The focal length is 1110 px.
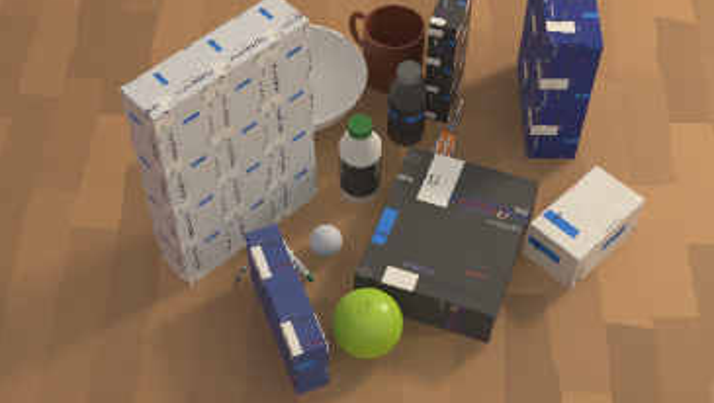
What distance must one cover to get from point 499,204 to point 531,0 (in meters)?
0.287

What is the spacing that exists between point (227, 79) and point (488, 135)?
0.463 metres

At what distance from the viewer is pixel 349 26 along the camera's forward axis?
155.0 centimetres

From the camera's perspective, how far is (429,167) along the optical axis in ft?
4.507

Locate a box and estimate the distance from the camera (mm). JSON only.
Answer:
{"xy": [583, 227], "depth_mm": 1314}

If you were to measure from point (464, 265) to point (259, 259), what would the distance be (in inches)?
9.38

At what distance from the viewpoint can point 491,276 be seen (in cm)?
127.5

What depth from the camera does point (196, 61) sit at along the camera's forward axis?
1.144m

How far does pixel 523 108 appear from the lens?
149.4cm

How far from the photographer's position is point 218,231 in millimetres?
1308

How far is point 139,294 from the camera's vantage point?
4.372 feet

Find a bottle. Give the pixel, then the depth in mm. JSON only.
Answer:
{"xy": [407, 106], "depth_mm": 1412}

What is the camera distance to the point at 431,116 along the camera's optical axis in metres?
1.496

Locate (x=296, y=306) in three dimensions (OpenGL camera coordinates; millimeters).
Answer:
(-67, -115, -1216)

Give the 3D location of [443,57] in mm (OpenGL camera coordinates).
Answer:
(109, 181, -1404)
